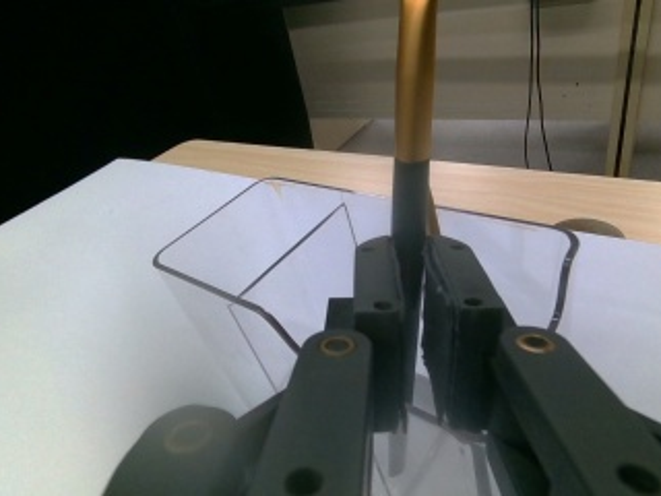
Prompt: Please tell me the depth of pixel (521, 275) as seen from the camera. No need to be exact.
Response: around 14 centimetres

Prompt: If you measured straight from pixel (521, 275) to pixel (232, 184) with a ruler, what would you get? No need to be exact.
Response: around 35 centimetres

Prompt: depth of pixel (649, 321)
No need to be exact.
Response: around 20 centimetres

